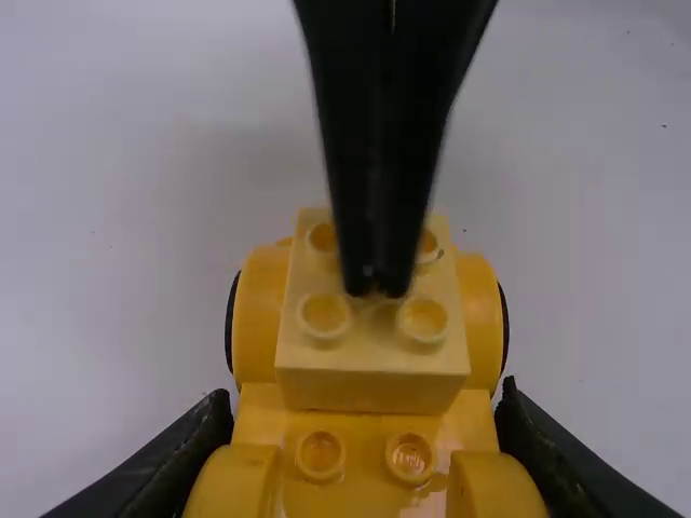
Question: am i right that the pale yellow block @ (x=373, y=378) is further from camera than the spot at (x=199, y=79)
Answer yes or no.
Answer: No

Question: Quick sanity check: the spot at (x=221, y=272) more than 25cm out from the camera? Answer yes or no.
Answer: No

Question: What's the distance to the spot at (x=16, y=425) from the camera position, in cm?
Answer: Looks like 9.9cm.

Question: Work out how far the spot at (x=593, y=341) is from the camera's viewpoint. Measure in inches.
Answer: Somewhere near 4.7in.

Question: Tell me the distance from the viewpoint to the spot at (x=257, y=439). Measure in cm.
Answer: Roughly 7.5cm from the viewpoint.

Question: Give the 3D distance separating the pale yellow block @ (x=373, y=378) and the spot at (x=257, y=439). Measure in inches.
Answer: I get 1.0in.

